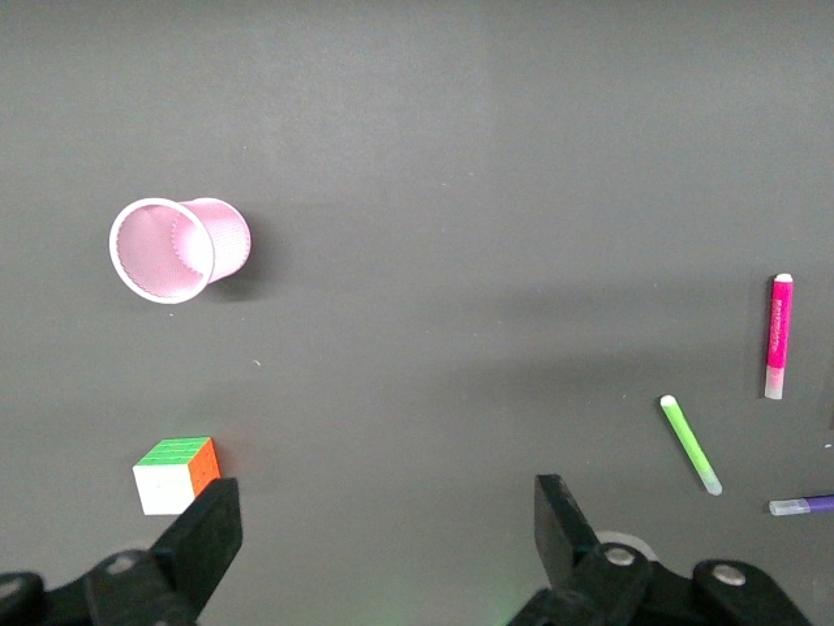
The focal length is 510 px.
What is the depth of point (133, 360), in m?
0.556
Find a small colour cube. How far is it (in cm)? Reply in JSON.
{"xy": [177, 474], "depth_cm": 52.8}
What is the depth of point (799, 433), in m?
0.541
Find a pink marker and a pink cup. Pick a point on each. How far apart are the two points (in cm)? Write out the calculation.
Pink marker: pixel (777, 334), depth ≈ 50.7 cm
Pink cup: pixel (177, 248), depth ≈ 49.5 cm
Difference across the image ≈ 60.7 cm
Depth difference = 50.7 - 49.5 = 1.2 cm
Distance = √(difference across the image² + depth difference²) = √(60.7² + 1.2²) = 60.7 cm
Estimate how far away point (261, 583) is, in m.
0.631
